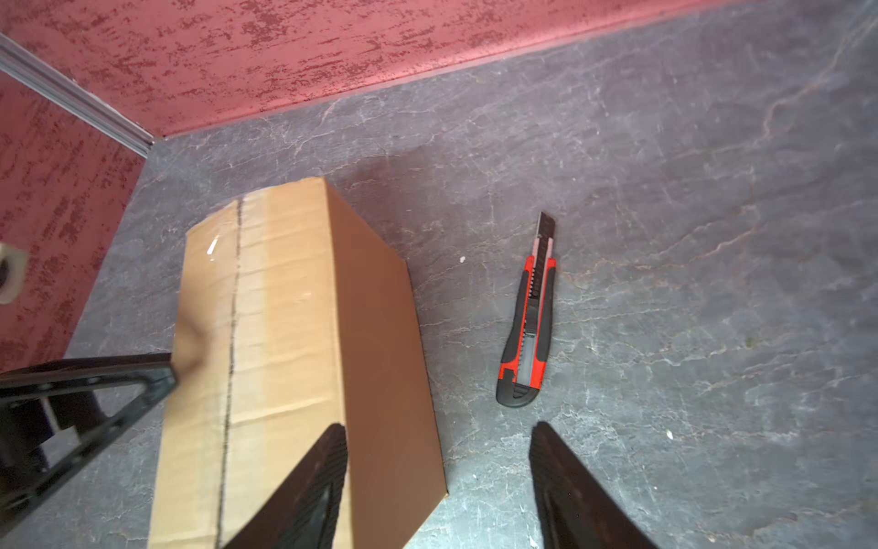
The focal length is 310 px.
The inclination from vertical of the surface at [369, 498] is 0°.
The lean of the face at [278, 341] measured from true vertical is 81°.
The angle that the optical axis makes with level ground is 65°.
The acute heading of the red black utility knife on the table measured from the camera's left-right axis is 72°.
